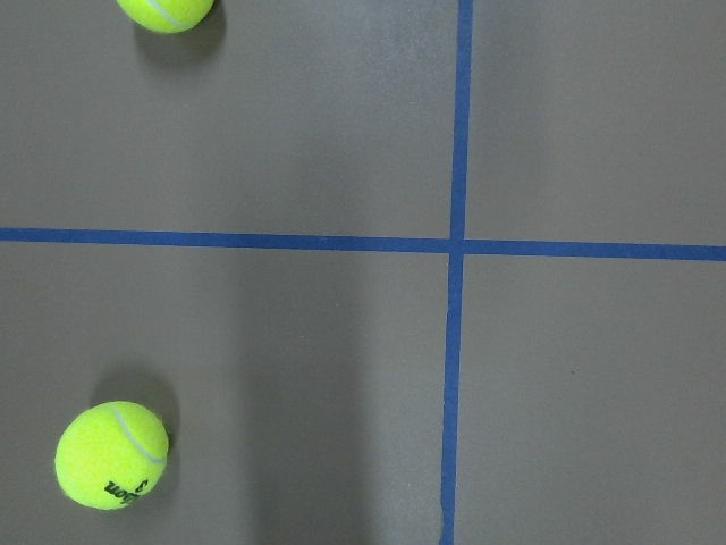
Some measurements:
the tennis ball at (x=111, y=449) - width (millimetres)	66
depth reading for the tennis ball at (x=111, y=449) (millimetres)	326
